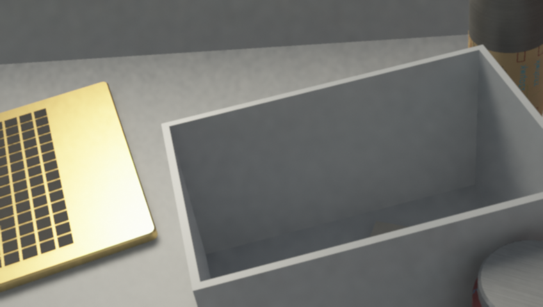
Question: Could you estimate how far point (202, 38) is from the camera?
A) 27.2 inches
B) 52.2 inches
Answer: B) 52.2 inches

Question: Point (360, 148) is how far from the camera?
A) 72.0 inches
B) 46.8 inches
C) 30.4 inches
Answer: C) 30.4 inches

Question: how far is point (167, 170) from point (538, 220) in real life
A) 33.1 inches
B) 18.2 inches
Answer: B) 18.2 inches

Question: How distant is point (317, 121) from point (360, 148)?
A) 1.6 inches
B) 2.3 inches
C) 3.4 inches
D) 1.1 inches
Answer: B) 2.3 inches

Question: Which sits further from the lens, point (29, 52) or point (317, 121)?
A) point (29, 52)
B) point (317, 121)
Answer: A) point (29, 52)

